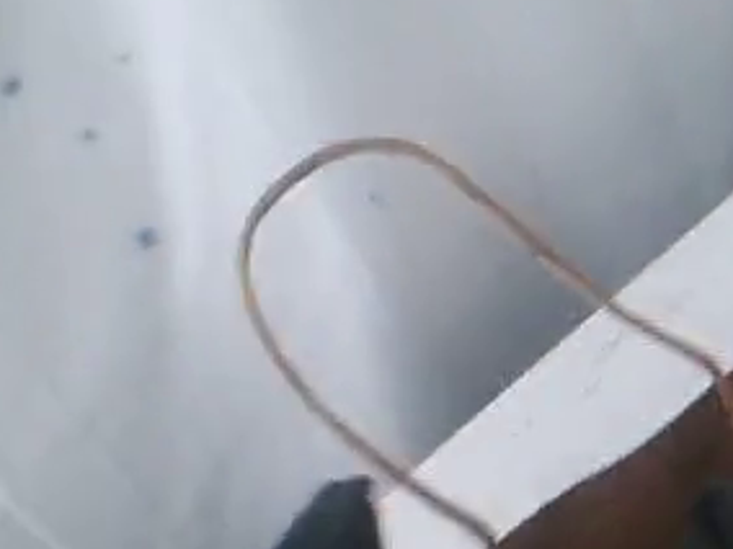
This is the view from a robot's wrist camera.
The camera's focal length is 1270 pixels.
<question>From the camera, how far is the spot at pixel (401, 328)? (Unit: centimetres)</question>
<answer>73.6 centimetres</answer>
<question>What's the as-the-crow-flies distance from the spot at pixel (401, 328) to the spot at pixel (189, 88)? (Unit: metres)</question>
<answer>0.199 metres</answer>
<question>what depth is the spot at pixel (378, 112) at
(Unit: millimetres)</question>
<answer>675 millimetres</answer>
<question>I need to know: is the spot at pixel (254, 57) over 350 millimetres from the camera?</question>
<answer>yes</answer>
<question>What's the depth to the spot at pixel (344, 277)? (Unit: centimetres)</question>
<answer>70.0 centimetres</answer>
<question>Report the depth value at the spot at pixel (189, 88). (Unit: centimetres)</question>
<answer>61.6 centimetres</answer>
